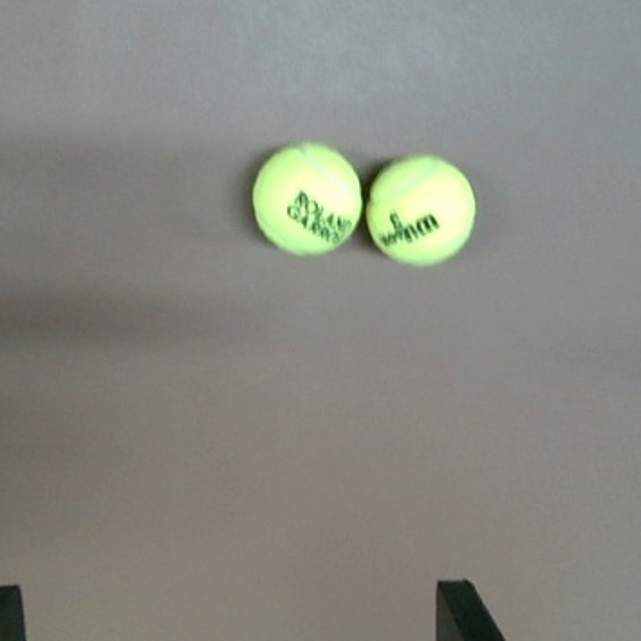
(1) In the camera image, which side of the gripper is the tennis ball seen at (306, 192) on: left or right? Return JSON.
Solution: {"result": "right"}
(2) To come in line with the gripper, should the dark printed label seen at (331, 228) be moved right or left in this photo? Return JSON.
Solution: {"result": "left"}
